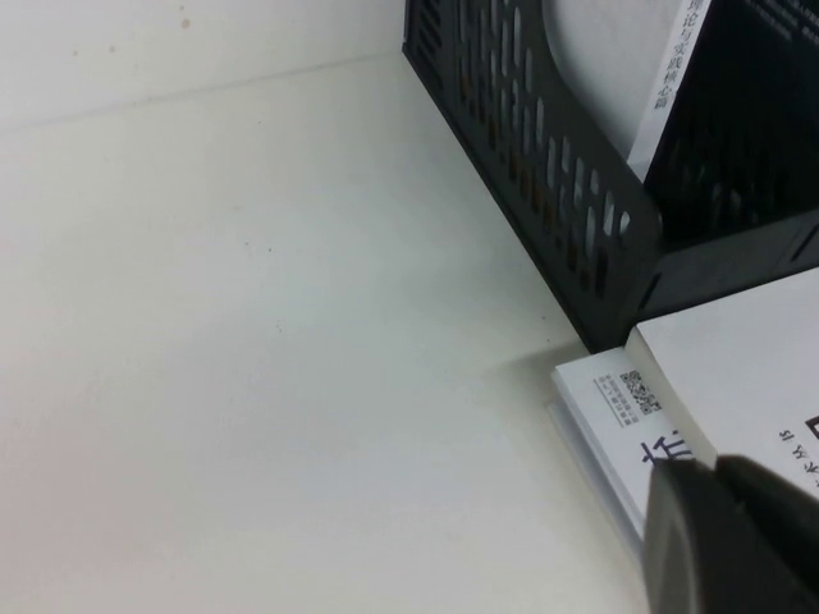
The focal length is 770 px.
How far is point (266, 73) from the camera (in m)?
0.487
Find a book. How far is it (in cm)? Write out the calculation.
Pixel: (616, 427)
Edge pixels: (582, 468), (666, 416)
Size in the image = √((666 − 582)² + (468 − 416)²) = 99 px
Real size ≈ 4.2 cm
Depth = focal length × real size / size in the image = 770 × 4.2 / 99 = 32.7 cm
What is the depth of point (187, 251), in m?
0.410
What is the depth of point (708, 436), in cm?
31.9
